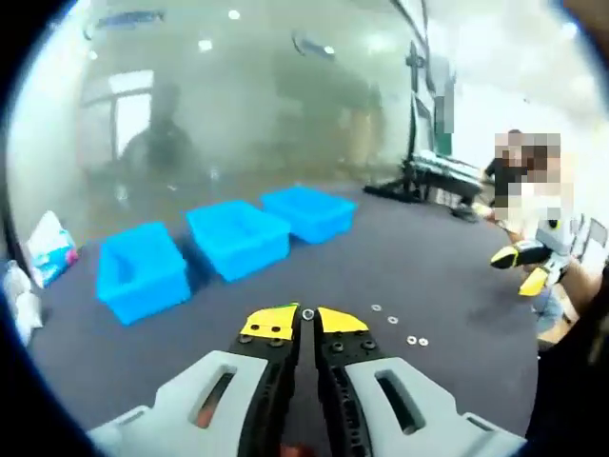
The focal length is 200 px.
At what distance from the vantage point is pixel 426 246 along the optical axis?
0.35m

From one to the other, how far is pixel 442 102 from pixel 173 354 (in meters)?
1.11

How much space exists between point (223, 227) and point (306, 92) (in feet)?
1.66

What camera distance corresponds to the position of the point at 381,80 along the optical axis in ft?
2.69

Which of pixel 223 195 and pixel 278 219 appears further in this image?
pixel 223 195

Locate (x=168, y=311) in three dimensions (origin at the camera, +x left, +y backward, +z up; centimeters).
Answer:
(16.8, -17.8, -10.6)

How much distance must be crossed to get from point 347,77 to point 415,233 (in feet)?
2.21

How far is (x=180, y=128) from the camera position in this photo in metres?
0.35

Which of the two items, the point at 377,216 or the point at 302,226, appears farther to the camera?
the point at 377,216

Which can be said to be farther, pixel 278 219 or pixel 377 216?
pixel 377 216

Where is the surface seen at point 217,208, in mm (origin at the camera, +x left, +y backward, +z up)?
(179, -356, 26)

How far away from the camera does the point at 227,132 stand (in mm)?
447

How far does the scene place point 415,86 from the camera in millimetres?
637

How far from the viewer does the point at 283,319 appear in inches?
3.40

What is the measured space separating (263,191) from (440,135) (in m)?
1.29

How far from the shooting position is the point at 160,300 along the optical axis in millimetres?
172

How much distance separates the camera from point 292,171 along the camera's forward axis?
0.65 metres
